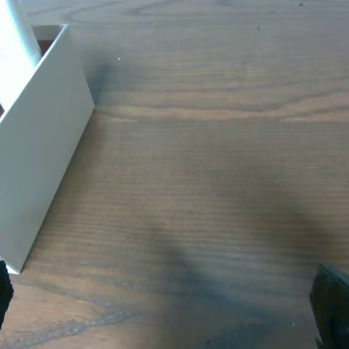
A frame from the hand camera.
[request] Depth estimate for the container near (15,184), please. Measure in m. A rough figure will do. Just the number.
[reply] 0.21
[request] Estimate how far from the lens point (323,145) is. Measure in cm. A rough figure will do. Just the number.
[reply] 28
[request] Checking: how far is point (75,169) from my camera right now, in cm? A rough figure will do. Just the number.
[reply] 28
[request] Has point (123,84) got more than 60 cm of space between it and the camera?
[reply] No.
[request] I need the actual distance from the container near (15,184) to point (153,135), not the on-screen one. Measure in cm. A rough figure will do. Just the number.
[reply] 14
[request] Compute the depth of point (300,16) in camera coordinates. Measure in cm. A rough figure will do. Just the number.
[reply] 42
